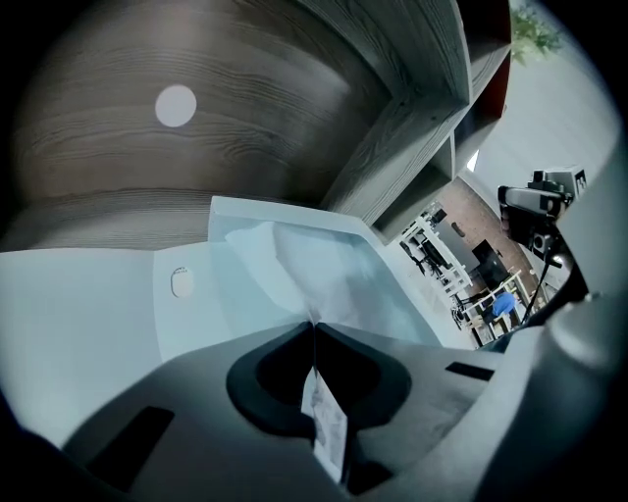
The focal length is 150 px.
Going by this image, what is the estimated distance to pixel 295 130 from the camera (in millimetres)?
190

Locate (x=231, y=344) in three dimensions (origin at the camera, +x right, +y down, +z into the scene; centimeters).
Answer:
(-7.4, 8.5, 11.2)

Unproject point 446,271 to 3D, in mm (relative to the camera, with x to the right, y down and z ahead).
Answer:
(3102, 458, 2723)

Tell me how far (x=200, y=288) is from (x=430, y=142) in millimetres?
353

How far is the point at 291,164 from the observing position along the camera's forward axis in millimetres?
236

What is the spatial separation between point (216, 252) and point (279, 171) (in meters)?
0.174

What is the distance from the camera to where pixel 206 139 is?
14.0 centimetres

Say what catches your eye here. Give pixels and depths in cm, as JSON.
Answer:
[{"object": "snap button", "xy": [182, 284], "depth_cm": 10.5}]

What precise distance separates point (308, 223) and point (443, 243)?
2.376 m

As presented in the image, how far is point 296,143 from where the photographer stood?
0.209 metres

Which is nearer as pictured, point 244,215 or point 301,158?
point 244,215

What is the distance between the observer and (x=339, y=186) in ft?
0.991

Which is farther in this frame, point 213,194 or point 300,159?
point 300,159

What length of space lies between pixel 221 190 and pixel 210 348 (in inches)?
8.72

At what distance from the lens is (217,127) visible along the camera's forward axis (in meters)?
0.136

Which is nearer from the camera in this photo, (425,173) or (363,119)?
(363,119)

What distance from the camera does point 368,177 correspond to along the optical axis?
253 mm

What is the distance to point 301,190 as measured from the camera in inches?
11.65
